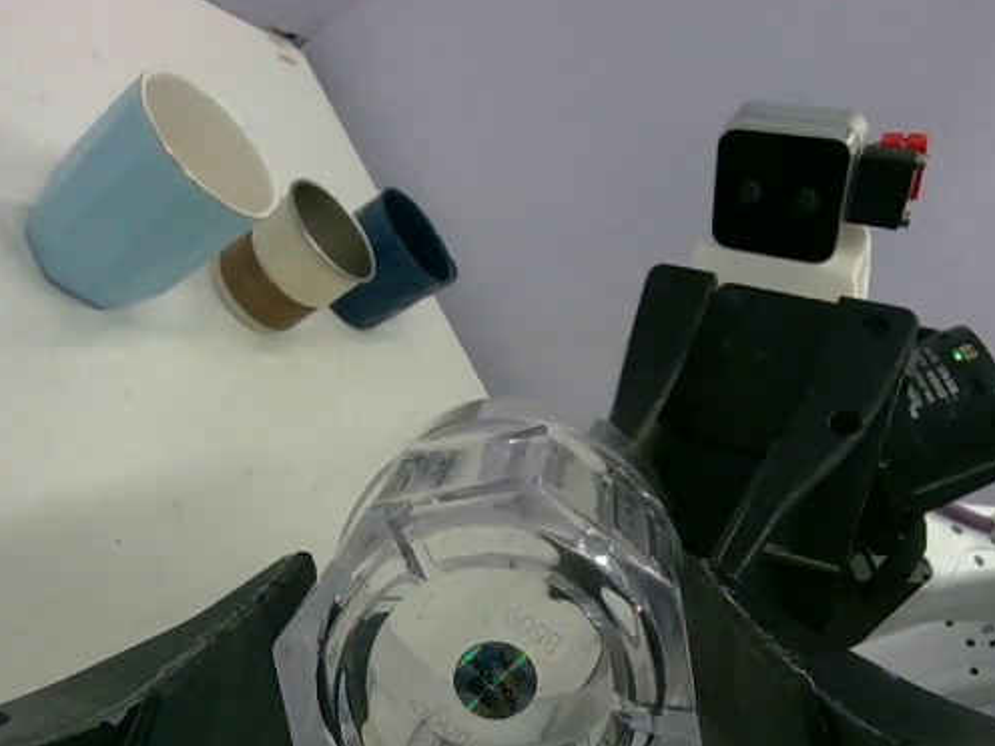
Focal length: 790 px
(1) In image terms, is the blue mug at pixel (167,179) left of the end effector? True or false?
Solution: true
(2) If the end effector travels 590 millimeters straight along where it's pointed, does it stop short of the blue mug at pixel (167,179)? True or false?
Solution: false
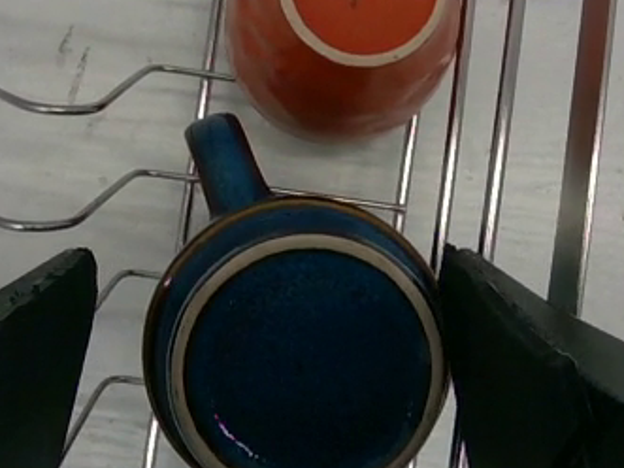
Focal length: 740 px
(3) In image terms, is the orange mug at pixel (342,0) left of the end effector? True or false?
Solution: false
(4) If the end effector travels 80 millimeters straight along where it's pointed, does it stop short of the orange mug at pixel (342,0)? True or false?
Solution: false
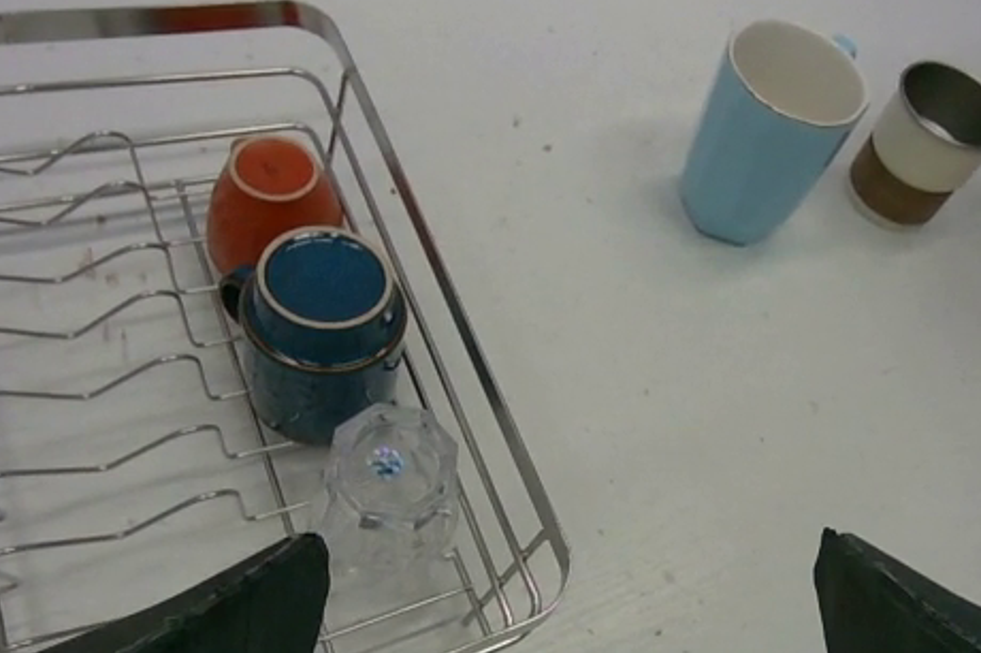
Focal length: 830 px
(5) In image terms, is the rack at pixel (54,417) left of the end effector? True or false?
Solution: true
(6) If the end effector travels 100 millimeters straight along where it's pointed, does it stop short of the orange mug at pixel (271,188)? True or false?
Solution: true
